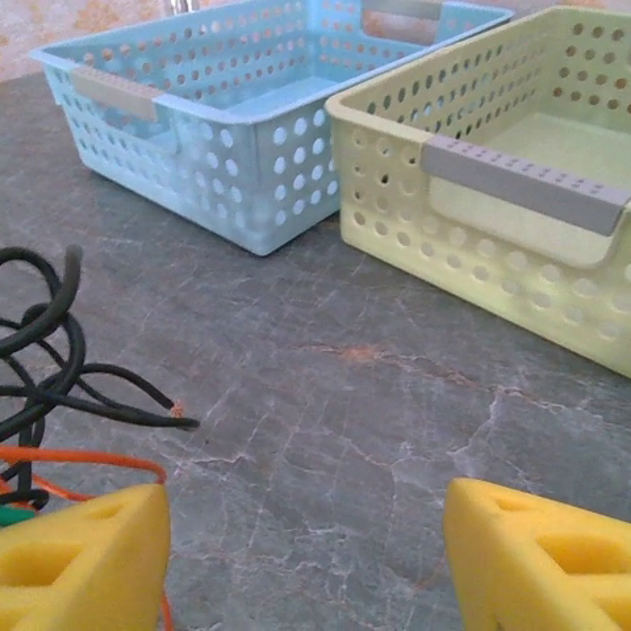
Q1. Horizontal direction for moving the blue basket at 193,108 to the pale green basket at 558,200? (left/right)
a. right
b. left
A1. a. right

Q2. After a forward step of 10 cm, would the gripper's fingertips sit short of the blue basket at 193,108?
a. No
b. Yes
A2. b. Yes

